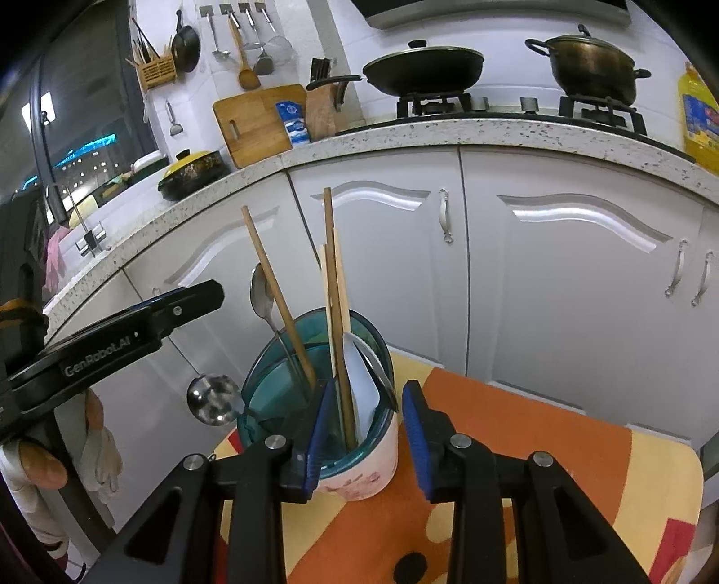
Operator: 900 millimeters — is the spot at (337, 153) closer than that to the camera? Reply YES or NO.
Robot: YES
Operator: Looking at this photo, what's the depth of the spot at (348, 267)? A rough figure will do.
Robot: Somewhere near 754 millimeters.
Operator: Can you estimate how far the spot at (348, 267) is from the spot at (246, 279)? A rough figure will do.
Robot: Roughly 278 millimeters in a straight line.
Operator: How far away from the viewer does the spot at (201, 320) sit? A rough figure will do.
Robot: I'd say 569 millimeters.
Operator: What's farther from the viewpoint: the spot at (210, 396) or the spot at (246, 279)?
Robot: The spot at (246, 279) is deeper.
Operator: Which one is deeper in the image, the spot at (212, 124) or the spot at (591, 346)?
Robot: Farther: the spot at (212, 124)
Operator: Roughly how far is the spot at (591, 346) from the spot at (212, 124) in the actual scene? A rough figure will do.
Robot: Close to 1324 millimeters.
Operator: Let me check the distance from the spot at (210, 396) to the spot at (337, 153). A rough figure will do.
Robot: Roughly 506 millimeters.
